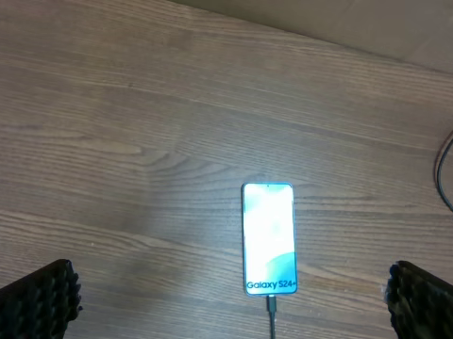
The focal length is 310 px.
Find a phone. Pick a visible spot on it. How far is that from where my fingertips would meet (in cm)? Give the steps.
Where the fingertips would meet: pixel (221, 278), depth ~ 9.5 cm
Phone: pixel (268, 216), depth ~ 44.6 cm
Ahead = object depth - fingertip depth = 44.6 - 9.5 = 35.1 cm
Right of the fingertips ~ 6.5 cm
Down from the fingertips ~ 3.3 cm
Distance = sqrt(ahead**2 + right**2 + down**2) = sqrt(35.1**2 + 6.5**2 + 3.3**2) = 35.8 cm
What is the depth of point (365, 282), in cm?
45.6
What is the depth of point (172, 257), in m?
0.42
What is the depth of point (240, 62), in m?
0.50
